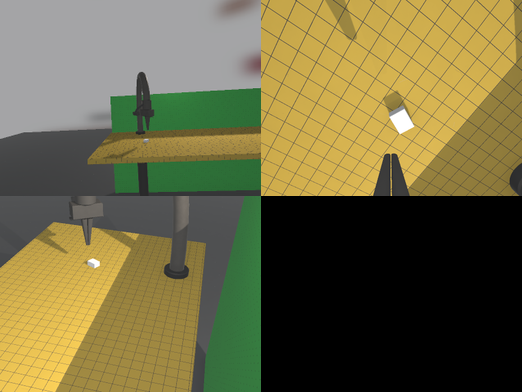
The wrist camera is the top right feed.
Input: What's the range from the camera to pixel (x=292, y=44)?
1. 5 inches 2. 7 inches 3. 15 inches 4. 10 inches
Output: 2. 7 inches
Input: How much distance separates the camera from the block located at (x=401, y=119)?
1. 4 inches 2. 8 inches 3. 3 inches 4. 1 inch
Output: 2. 8 inches
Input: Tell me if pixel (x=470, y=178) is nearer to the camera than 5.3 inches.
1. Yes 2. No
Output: 2. No
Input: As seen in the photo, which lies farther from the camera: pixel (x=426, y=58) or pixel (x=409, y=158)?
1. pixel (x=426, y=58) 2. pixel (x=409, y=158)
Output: 2. pixel (x=409, y=158)
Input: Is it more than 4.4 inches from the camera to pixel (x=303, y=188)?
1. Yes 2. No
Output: 1. Yes
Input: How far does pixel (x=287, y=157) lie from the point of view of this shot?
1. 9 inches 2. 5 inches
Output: 1. 9 inches
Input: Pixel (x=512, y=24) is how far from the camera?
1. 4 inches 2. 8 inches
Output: 2. 8 inches
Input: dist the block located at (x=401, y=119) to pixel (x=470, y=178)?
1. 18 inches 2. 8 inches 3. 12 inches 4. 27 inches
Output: 2. 8 inches
